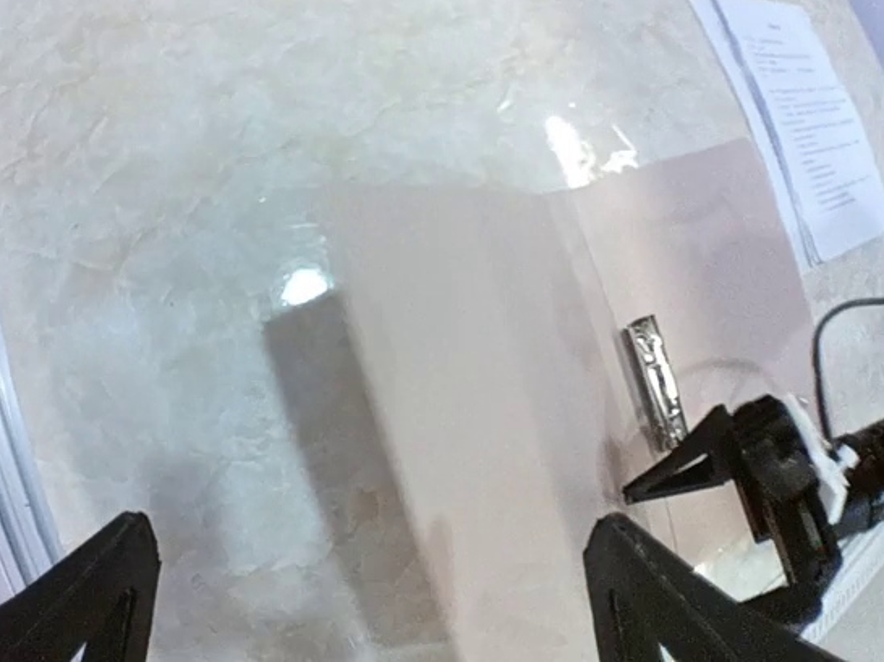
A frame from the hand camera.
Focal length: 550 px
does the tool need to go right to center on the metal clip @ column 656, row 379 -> yes
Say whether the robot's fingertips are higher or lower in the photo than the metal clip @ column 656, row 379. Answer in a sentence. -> The robot's fingertips are lower in the photo.
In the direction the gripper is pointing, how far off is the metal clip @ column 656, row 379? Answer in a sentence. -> The forward distance from the fingertips along the gripper's axis to the metal clip @ column 656, row 379 is 22.3 centimeters.
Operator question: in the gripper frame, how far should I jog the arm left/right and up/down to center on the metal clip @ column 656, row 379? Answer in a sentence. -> The in-plane displacement from the gripper axis to the metal clip @ column 656, row 379 amounts to 20.2 centimeters right and 13.3 centimeters down.
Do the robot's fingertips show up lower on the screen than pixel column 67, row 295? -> Yes.
